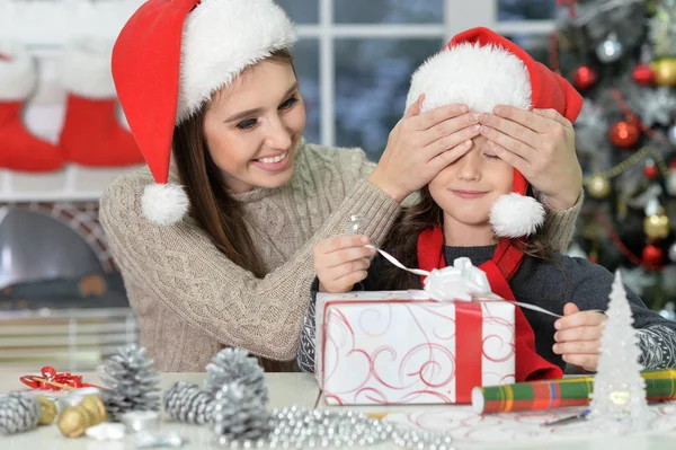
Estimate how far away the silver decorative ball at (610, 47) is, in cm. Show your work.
Edge pixels: (619, 41), (599, 60)
True span: about 9.3 cm
Apparent span = sqrt((619 - 599)^2 + (60 - 41)^2) = 28 px
Focal length: about 930 px
Depth = focal length * true span / apparent span = 930 * 9.3 / 28 = 308.9 cm
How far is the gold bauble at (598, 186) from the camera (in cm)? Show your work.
Edge pixels: (585, 186), (611, 186)
True span: about 8.9 cm
Apparent span = 611 - 585 = 26 px
Depth = focal length * true span / apparent span = 930 * 8.9 / 26 = 318.3 cm
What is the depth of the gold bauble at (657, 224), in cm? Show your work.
Edge pixels: (656, 213), (656, 239)
True span: about 8.7 cm
Apparent span = 239 - 213 = 26 px
Depth = focal length * true span / apparent span = 930 * 8.7 / 26 = 311.2 cm
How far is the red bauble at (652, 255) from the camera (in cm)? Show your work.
Edge pixels: (652, 244), (652, 267)
True span: about 7.9 cm
Apparent span = 267 - 244 = 23 px
Depth = focal length * true span / apparent span = 930 * 7.9 / 23 = 319.4 cm
